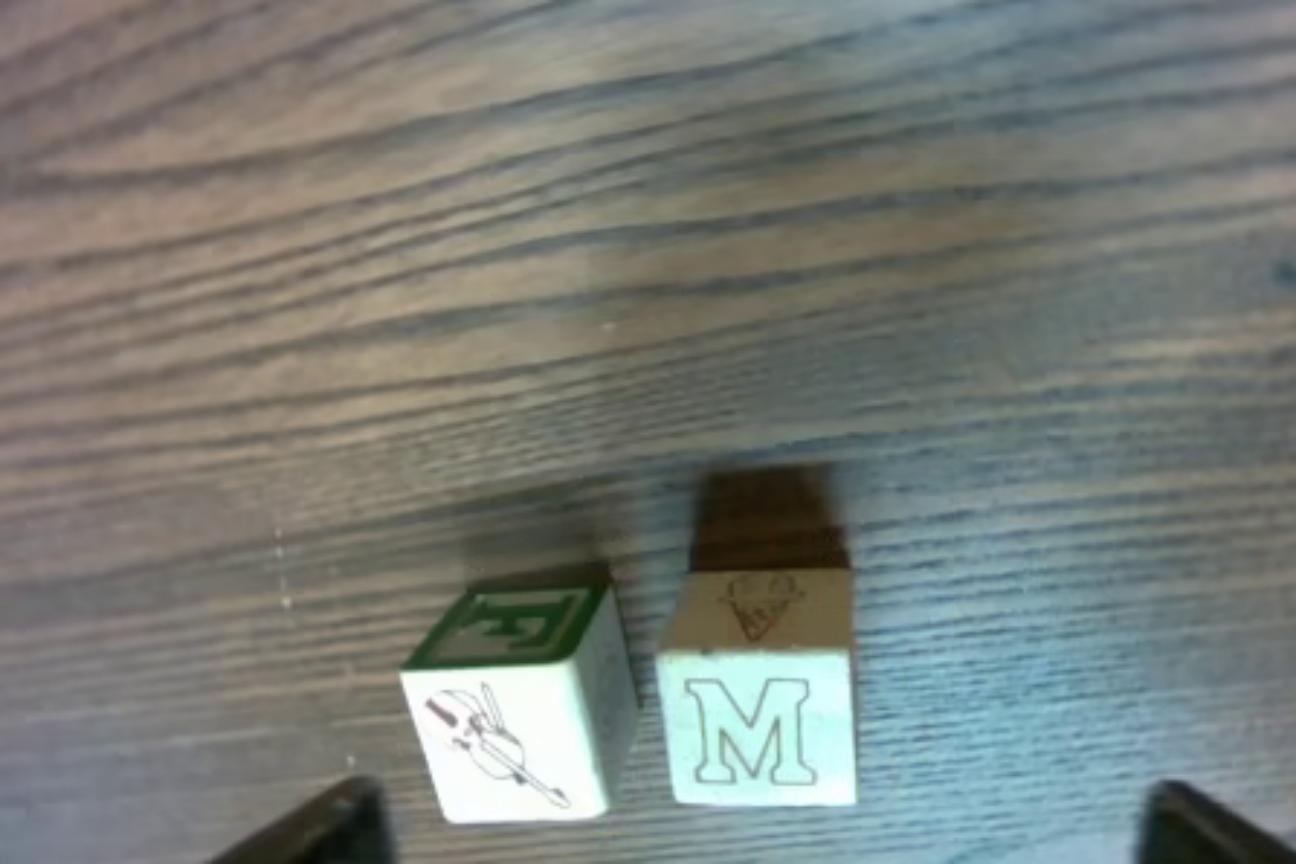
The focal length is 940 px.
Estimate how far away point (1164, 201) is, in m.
0.142
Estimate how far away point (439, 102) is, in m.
0.148
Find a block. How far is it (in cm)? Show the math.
Pixel: (758, 645)
Edge pixels: (754, 571), (759, 803)
Apparent size = sqrt((759 - 754)**2 + (803 - 571)**2) = 232 px
True size ~ 3.9 cm
Depth = focal length * true size / apparent size = 940 * 3.9 / 232 = 15.8 cm
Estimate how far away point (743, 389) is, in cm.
16.0
